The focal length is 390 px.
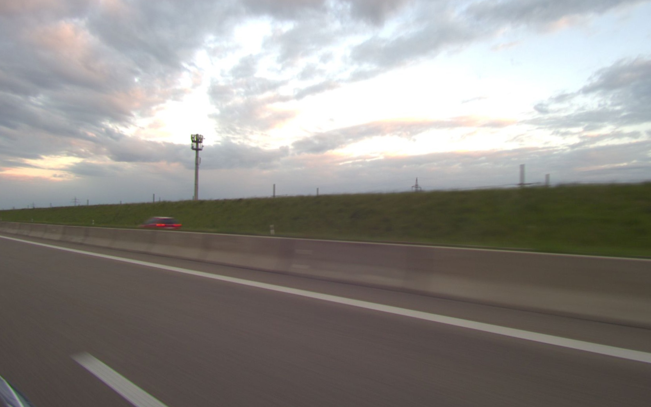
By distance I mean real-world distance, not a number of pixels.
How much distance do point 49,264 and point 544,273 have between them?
12.4 meters

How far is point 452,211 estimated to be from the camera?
3106 cm

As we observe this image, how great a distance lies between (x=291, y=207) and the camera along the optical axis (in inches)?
1757

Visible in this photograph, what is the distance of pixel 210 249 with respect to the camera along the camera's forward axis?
11.3 metres

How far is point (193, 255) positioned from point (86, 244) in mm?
9426

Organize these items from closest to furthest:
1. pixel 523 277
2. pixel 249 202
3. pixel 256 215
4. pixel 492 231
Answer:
pixel 523 277, pixel 492 231, pixel 256 215, pixel 249 202

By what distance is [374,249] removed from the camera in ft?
24.8

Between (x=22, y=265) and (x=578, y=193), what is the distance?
30452 millimetres

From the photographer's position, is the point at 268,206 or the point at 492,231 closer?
the point at 492,231

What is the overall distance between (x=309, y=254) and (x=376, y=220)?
26.5 m

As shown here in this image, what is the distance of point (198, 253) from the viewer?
11.6m

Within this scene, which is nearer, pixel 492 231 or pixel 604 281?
pixel 604 281

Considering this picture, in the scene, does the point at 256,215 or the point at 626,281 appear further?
the point at 256,215

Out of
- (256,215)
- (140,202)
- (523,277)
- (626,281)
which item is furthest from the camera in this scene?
(140,202)

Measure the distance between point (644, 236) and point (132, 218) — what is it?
70007 mm

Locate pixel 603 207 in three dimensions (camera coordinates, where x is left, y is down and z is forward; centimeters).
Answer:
(-1763, 28, 2467)

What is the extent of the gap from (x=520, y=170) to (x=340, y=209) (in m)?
23.8

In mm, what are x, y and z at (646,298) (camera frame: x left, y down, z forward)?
(-3994, 1143, 4817)

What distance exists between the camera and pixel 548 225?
25037 mm

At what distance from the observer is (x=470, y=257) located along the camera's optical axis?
6.31 m

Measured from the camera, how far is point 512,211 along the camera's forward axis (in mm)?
27851

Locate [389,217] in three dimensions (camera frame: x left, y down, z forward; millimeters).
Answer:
(-5595, 1200, 34026)

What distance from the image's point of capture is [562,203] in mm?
26435
